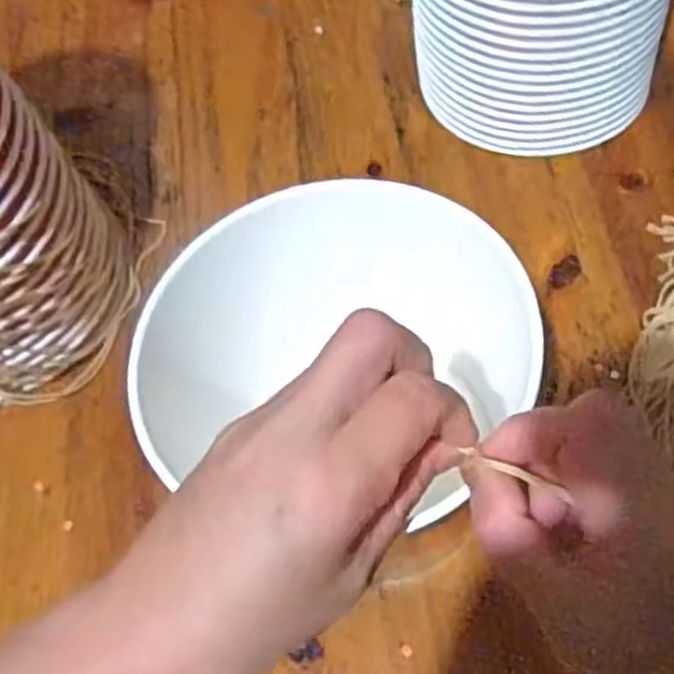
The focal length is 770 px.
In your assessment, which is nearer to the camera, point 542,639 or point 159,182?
point 542,639

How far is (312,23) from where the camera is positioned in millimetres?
603

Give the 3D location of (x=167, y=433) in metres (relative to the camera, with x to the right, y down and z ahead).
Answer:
(-0.064, 0.038, 0.306)

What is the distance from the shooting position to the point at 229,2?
63.0cm

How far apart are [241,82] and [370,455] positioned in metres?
0.432

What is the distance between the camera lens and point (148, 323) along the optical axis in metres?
0.328

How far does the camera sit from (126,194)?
54.7cm

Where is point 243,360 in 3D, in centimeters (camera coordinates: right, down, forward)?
(-3.6, 1.0, 31.5)

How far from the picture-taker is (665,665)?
33.0cm

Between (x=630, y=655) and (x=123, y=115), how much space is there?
0.483 meters

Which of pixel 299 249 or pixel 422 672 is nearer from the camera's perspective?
pixel 299 249

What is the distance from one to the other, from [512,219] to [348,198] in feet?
0.635

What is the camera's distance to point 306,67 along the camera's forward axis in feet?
1.913

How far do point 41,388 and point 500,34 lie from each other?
34.5 cm

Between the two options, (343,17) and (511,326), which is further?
(343,17)

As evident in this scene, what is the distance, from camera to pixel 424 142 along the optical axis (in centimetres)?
53.0

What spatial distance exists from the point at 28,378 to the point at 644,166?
0.405 m

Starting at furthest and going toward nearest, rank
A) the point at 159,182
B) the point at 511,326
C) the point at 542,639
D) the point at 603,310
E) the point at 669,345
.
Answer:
the point at 159,182 > the point at 603,310 > the point at 669,345 > the point at 542,639 > the point at 511,326

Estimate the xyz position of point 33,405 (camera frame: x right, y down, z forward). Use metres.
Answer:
(-0.173, 0.041, 0.475)

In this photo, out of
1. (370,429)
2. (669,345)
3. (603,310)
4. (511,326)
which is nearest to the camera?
(370,429)

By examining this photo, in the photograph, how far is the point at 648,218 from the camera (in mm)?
472

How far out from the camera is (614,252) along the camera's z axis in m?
0.463

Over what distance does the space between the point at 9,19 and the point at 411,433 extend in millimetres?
559
